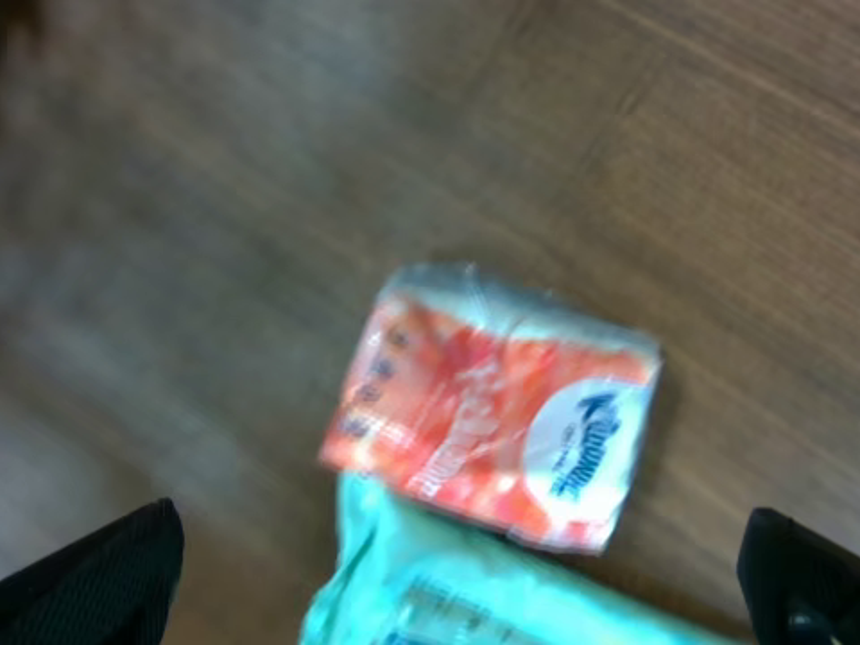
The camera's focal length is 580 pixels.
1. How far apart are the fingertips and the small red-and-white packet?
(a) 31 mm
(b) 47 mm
b
